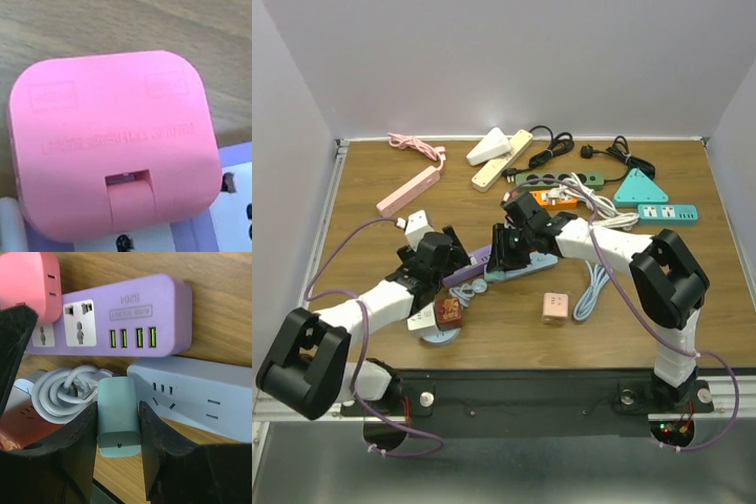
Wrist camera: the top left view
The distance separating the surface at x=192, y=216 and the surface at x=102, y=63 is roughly 6 centimetres.
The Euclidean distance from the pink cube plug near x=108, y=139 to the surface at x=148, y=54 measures 3 centimetres.
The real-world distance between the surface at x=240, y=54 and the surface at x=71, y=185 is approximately 11 centimetres.
